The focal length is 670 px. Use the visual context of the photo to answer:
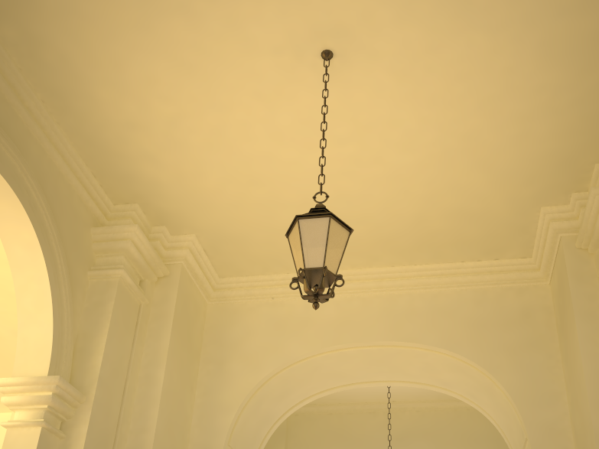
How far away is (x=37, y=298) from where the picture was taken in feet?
21.5

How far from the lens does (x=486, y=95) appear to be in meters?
6.33

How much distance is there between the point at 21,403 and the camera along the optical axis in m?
6.17

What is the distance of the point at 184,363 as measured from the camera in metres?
8.06

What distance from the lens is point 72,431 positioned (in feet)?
20.8

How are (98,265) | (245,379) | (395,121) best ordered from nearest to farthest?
(395,121) → (98,265) → (245,379)

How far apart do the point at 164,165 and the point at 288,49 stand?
2047 mm

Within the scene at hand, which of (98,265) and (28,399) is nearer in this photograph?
(28,399)

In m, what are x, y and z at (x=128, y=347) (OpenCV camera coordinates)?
(-1.90, 1.37, 7.40)

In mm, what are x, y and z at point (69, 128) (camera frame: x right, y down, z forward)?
(-2279, -926, 6994)

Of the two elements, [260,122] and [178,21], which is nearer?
[178,21]

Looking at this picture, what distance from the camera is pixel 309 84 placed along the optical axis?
20.9ft

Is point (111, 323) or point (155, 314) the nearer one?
point (111, 323)

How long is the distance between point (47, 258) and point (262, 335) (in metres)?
3.04

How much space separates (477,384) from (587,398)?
1983 mm

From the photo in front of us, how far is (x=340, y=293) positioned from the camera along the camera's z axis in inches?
344

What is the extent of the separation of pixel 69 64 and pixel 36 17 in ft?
1.60

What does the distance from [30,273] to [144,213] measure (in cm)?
177

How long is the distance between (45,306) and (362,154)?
3.49 metres

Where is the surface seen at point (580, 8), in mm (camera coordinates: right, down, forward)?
(2240, -1697, 5587)

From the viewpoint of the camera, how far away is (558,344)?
25.4 ft

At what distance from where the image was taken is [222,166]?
287 inches

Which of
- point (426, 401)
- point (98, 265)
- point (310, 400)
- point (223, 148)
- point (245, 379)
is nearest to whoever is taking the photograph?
point (223, 148)
